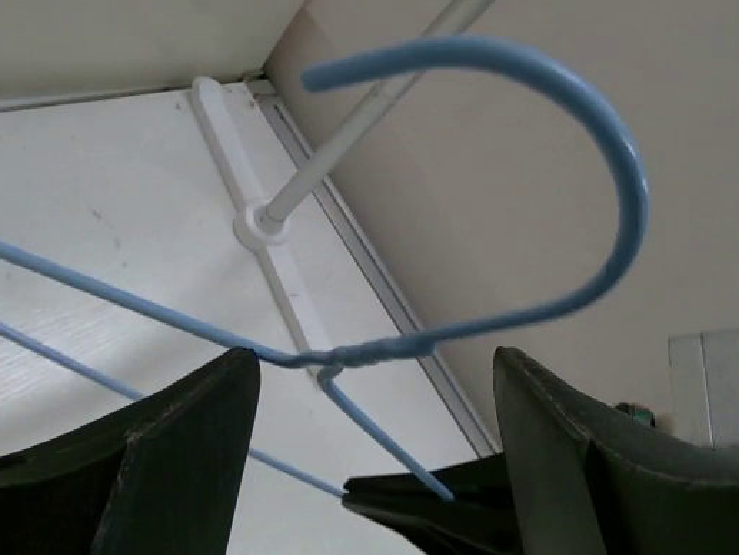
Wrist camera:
Please identify which of the spot at pixel (x=733, y=248) and the spot at pixel (x=416, y=529) is nearest the camera. Answer: the spot at pixel (x=416, y=529)
What is the depth value of the spot at pixel (x=373, y=209) (meters)? A rough figure will do. Answer: 0.77 meters
Okay, how far behind the spot at pixel (x=526, y=461) does the spot at pixel (x=466, y=542) sit (meters)? A rough figure will do. Answer: 0.13 meters
Who's closer to the camera, the spot at pixel (x=57, y=335) or the spot at pixel (x=333, y=253)? Answer: the spot at pixel (x=57, y=335)
How far is the spot at pixel (x=733, y=248) to the spot at pixel (x=373, y=209) (meters)? A rough figure will do. Answer: 0.43 meters
